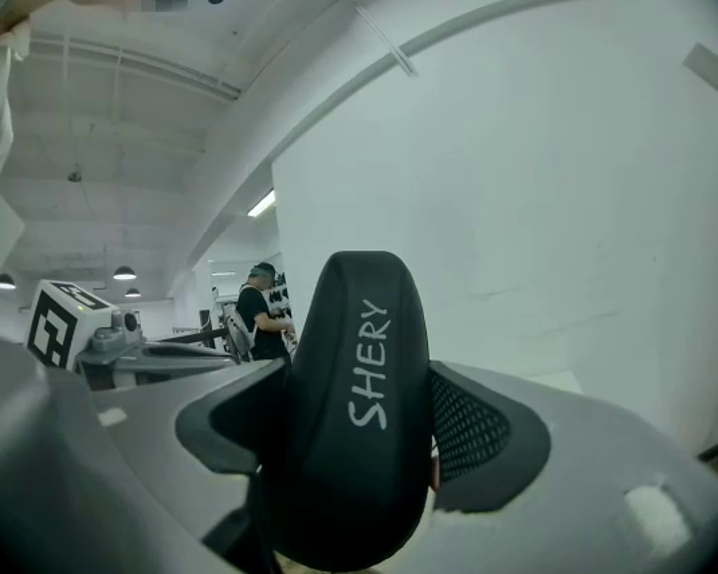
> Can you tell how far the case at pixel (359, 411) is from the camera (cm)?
8.4 cm or so.
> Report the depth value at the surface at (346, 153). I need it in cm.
About 79.0 cm from the camera.
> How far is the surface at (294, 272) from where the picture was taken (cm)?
Somewhere near 107.1 cm.
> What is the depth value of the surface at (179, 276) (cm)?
Close to 369.3 cm.
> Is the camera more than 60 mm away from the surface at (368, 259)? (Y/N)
Y.
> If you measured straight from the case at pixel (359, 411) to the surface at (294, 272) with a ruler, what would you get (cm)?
I'd say 105.6 cm.
